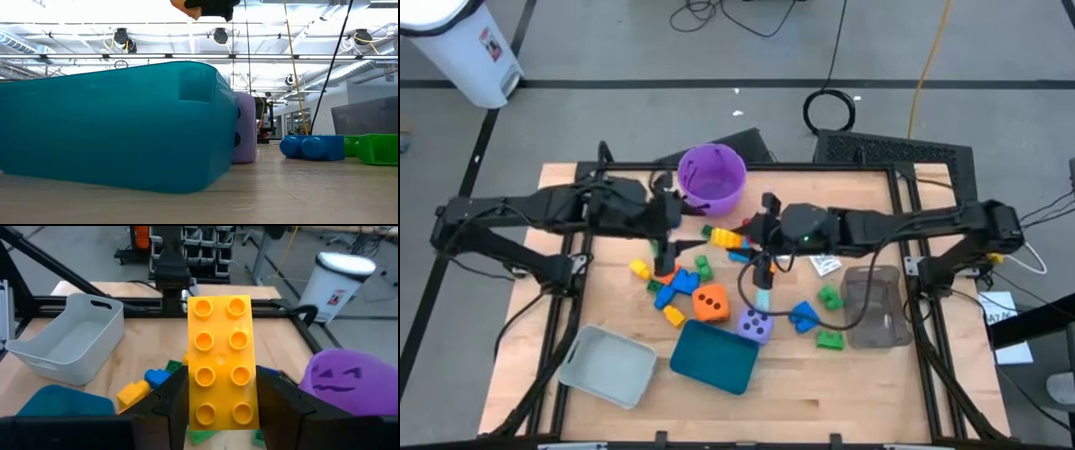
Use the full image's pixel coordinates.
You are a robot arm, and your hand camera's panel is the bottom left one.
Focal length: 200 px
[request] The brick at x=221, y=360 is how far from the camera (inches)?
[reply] It's about 3.8 in away.
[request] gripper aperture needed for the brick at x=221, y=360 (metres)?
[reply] Something like 0.033 m.
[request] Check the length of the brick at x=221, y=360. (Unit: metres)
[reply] It measures roughly 0.065 m.
